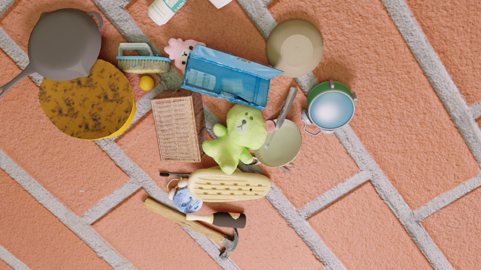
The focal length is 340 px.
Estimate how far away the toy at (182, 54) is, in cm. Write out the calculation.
Edge pixels: (205, 44), (182, 73)
Actual size ≈ 9.7 cm
Size in pixels = √((205 - 182)² + (73 - 44)²) = 37 px
Depth = focal length · actual size / size in pixels = 340 · 9.7 / 37 = 89.1 cm
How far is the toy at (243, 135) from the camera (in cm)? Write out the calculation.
Edge pixels: (260, 111), (216, 162)
Actual size ≈ 18.5 cm
Size in pixels = √((260 - 216)² + (162 - 111)²) = 67 px
Depth = focal length · actual size / size in pixels = 340 · 18.5 / 67 = 93.9 cm
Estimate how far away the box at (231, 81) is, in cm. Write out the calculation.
Edge pixels: (186, 65), (269, 88)
Actual size ≈ 21.4 cm
Size in pixels = √((269 - 186)² + (88 - 65)²) = 86 px
Depth = focal length · actual size / size in pixels = 340 · 21.4 / 86 = 84.6 cm
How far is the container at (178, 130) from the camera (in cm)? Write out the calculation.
Edge pixels: (178, 88), (178, 161)
Actual size ≈ 19.9 cm
Size in pixels = 161 - 88 = 73 px
Depth = focal length · actual size / size in pixels = 340 · 19.9 / 73 = 92.7 cm
